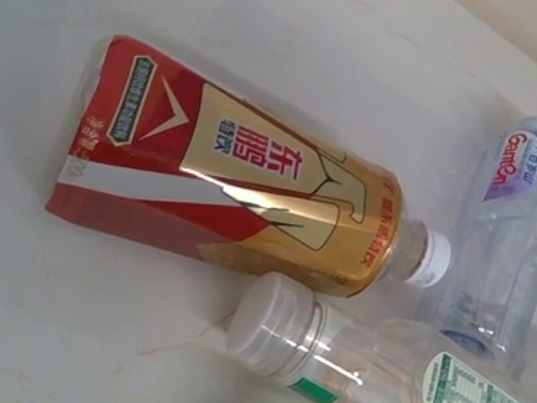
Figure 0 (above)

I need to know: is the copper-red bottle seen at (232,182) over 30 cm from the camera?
nope

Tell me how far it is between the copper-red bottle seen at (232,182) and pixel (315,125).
12.5 cm

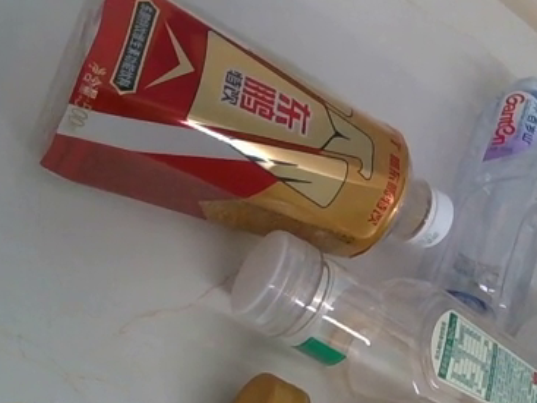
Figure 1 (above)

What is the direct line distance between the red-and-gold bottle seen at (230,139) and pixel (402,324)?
10.2 cm

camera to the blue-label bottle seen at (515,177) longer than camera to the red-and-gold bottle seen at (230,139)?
yep

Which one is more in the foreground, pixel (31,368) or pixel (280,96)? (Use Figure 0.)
pixel (31,368)

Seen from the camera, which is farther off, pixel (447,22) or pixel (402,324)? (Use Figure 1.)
pixel (447,22)

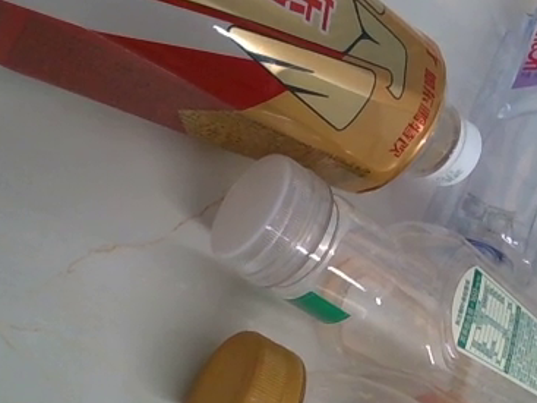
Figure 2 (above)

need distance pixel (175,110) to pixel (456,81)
18.6 cm

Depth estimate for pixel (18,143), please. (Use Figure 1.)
23.1 cm

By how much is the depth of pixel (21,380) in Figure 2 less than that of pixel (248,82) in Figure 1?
4.6 cm

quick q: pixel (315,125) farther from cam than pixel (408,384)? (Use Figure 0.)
yep

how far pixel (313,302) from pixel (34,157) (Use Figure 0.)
13.1 cm

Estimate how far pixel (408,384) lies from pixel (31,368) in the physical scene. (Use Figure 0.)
14.6 cm

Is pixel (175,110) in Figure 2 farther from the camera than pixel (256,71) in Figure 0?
nope

